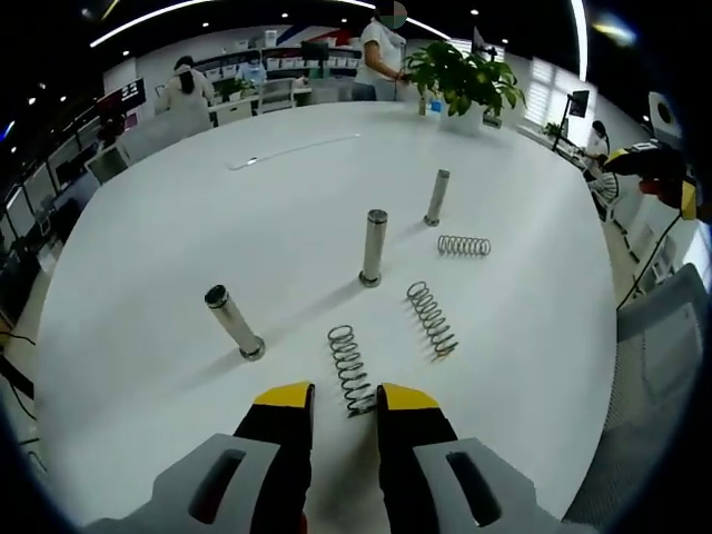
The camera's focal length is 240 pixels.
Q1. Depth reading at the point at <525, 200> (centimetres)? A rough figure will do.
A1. That's 30 cm.

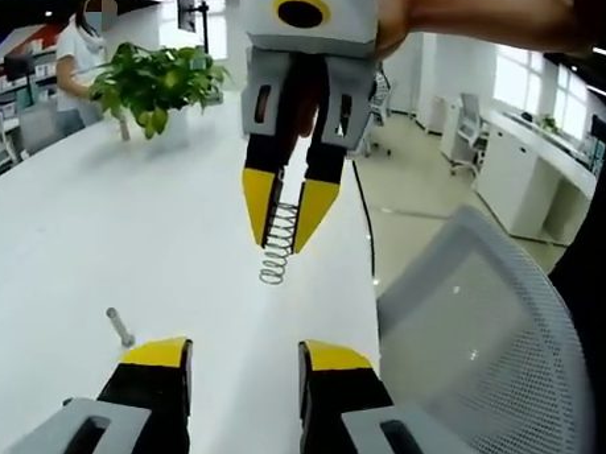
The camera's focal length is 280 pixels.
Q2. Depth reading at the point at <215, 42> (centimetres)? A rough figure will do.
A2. That's 456 cm.

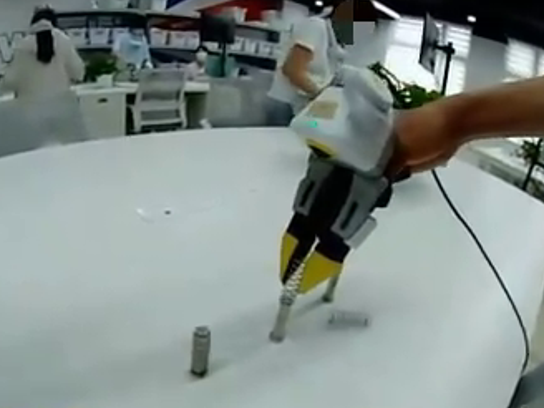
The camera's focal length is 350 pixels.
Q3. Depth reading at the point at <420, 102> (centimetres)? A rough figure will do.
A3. That's 85 cm.

